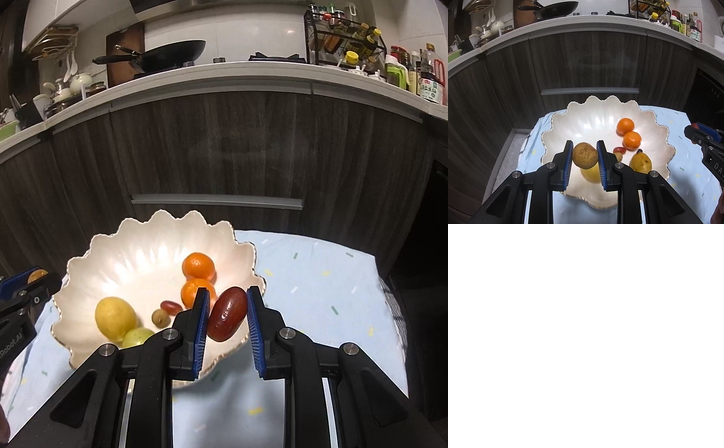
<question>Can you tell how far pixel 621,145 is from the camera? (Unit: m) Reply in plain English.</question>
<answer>0.272 m or so.</answer>
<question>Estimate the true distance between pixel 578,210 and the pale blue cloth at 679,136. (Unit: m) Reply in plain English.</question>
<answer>Best guess: 0.344 m.</answer>
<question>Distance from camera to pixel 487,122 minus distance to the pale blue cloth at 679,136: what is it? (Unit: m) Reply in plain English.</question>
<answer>Around 0.298 m deeper.</answer>
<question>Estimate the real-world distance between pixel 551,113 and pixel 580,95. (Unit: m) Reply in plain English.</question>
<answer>Estimated: 0.303 m.</answer>
